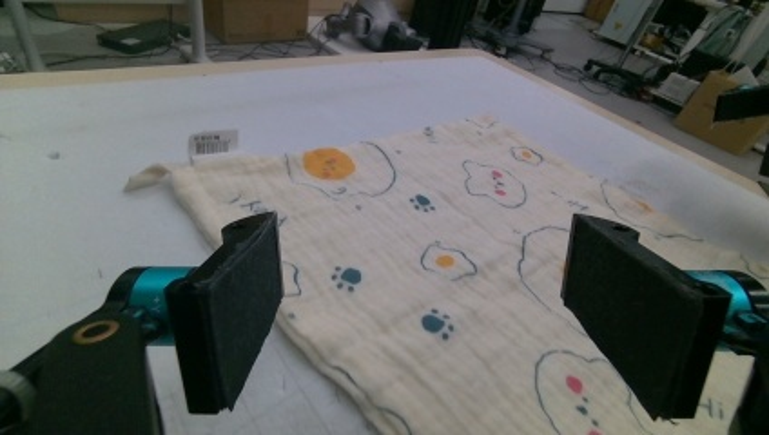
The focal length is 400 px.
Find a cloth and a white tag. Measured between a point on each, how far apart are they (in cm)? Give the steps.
Cloth: at (425, 212), depth ≈ 25.5 cm
White tag: at (213, 144), depth ≈ 26.1 cm
Offset across the image ≈ 14.8 cm
Depth offset = 26.1 − 25.5 = 0.6 cm
Total distance = √(offset across the image² + depth offset²) = √(14.8² + 0.6²) = 14.8 cm
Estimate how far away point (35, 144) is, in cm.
23.0
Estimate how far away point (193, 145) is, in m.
0.253
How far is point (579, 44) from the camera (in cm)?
405.8
